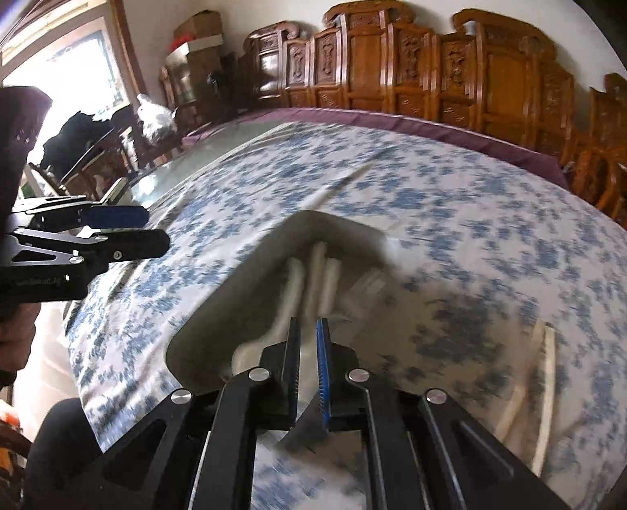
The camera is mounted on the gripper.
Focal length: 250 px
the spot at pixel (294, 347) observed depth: 0.095 metres
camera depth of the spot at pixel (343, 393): 0.072 metres
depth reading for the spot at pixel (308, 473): 0.135 metres
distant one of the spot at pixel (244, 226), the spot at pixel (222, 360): the spot at pixel (244, 226)
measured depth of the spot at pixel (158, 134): 1.365 metres
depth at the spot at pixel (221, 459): 0.040 metres
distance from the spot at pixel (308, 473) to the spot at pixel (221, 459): 0.152 metres
